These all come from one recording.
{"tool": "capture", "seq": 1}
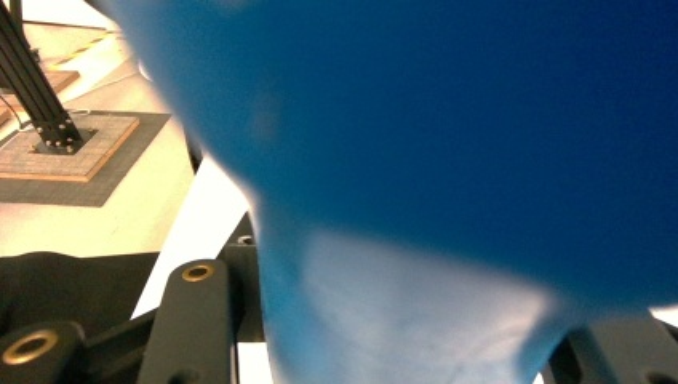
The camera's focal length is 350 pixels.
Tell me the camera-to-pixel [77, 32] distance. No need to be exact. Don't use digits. Two hundred forty-one centimetres
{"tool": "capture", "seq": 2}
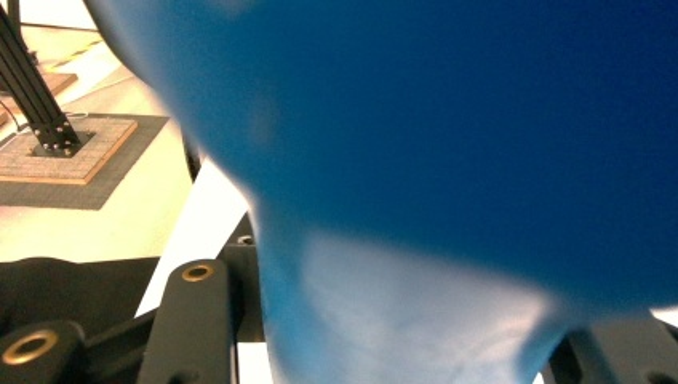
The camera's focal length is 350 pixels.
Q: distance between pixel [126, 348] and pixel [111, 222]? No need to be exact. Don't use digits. One hundred twenty-seven centimetres
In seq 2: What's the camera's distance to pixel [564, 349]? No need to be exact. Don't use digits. Six centimetres
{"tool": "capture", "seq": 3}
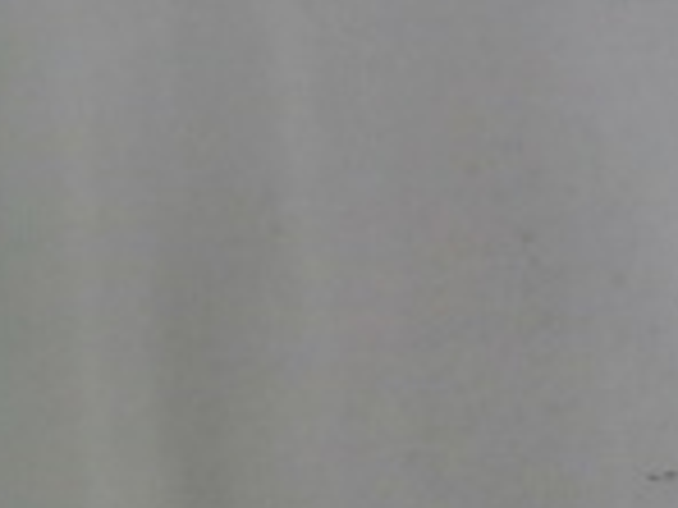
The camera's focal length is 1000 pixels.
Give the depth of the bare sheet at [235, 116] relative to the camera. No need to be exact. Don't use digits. Twenty-three centimetres
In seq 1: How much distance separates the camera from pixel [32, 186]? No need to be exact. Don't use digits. One hundred twenty-four centimetres
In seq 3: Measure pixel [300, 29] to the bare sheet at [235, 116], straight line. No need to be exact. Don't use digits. Three centimetres
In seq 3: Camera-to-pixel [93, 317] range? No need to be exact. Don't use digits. Twenty-two centimetres
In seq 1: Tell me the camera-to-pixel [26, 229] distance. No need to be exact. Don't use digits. One hundred nine centimetres
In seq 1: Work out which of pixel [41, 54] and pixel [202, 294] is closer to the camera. Pixel [202, 294]
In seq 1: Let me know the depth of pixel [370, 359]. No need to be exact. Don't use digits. Seven centimetres
